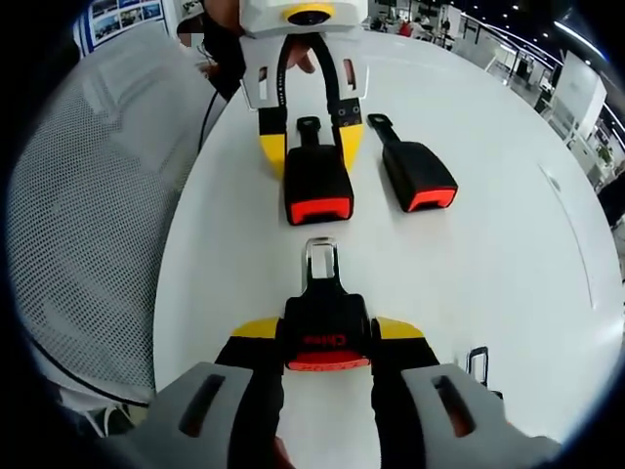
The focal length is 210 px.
Q: How far back from the lens is the point at x=285, y=135?
A: I'd estimate 15.7 centimetres.
Q: Camera distance of the point at x=401, y=134?
A: The point at x=401, y=134 sits about 23.2 centimetres away.
Q: How much distance separates the camera from the point at x=177, y=246?
A: 15.8 centimetres, roughly.
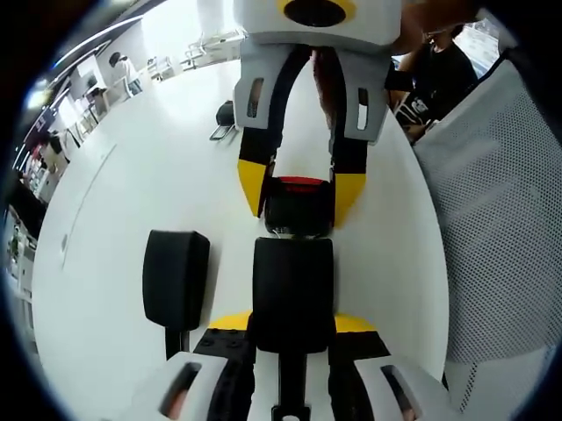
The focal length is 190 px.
Q: How far back from the lens is the point at x=406, y=126?
A: I'd estimate 71.7 centimetres.
Q: Camera distance of the point at x=259, y=367?
A: The point at x=259, y=367 sits about 10.7 centimetres away.
Q: How much distance separates the camera from the point at x=428, y=334?
A: 11.1 centimetres, roughly.
